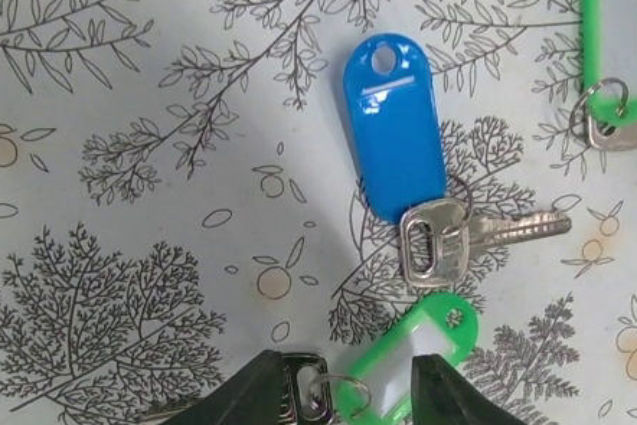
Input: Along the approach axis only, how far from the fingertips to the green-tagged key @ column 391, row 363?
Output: 0.6 centimetres or so.
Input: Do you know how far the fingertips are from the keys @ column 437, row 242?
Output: Distance is 4.3 centimetres.
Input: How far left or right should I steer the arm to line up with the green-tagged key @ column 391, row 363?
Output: 1.3 centimetres to the right, approximately.
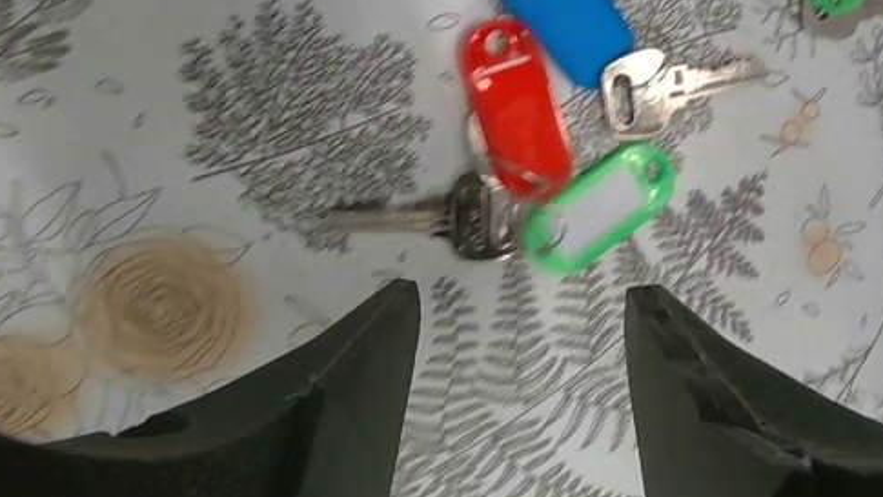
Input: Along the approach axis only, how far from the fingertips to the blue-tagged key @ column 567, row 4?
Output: 7.6 centimetres or so.
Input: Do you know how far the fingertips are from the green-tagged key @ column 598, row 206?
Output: Distance is 5.9 centimetres.
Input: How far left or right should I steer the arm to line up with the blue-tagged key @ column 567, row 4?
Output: 1.2 centimetres to the right, approximately.
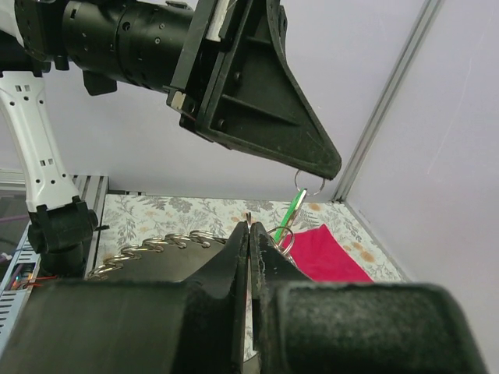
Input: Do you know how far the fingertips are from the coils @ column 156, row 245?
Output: Distance is 4.9 centimetres.
